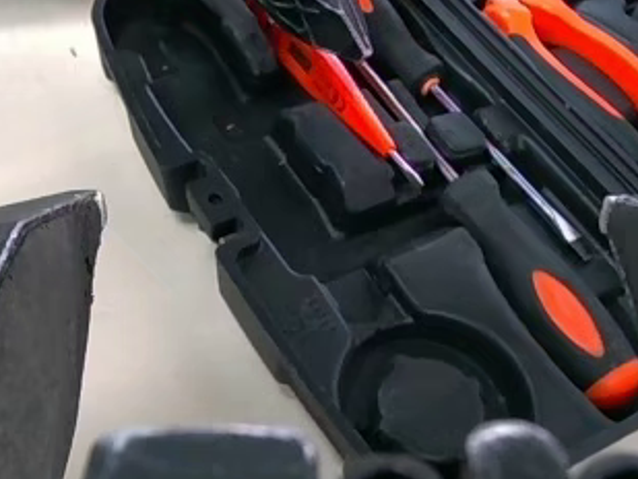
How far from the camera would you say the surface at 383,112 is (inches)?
about 11.7in
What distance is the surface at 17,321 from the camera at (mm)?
about 71mm
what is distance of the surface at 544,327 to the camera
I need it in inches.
about 9.7in
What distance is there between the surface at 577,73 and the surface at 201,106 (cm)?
about 15.6cm
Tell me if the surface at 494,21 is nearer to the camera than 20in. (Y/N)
Y
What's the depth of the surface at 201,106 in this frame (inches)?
about 11.4in
